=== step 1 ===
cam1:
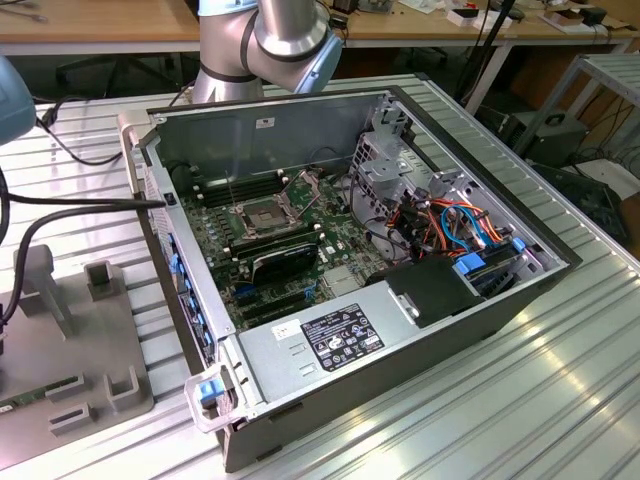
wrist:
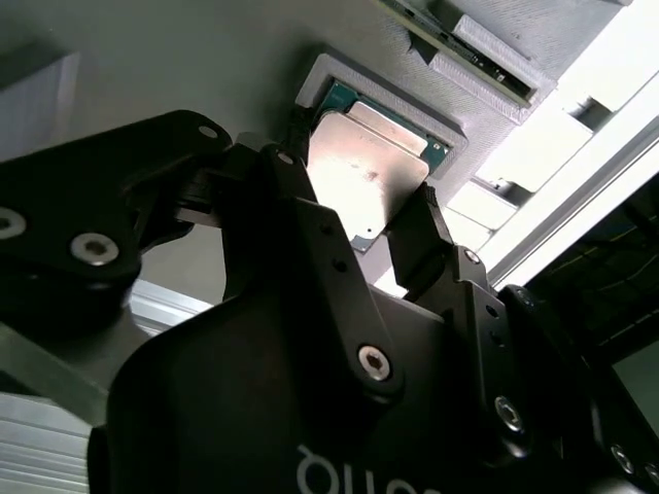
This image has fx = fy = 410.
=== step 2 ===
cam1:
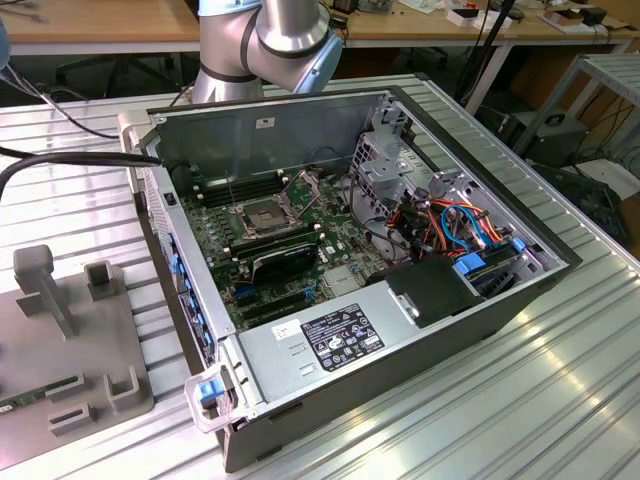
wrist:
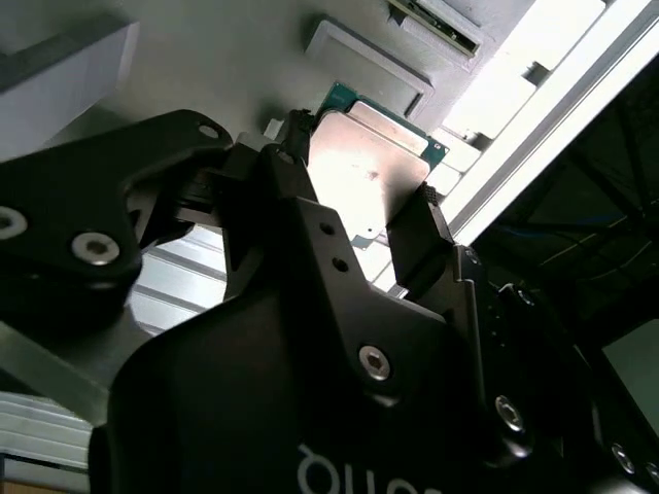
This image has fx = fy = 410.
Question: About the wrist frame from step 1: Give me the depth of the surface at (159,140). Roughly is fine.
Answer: around 9 centimetres

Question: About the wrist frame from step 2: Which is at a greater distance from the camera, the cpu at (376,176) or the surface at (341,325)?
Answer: the cpu at (376,176)

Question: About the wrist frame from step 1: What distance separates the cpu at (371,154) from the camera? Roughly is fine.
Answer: around 14 centimetres

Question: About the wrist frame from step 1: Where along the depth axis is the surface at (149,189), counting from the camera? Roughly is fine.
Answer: around 9 centimetres

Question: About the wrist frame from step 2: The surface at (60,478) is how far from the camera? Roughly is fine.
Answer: around 88 centimetres

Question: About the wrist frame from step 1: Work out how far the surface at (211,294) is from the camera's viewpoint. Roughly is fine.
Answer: around 20 centimetres

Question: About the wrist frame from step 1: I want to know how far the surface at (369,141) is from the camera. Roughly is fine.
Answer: around 14 centimetres

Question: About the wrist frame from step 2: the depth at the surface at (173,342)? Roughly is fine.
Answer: around 6 centimetres

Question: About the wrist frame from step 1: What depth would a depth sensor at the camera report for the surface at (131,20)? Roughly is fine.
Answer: around 12 centimetres

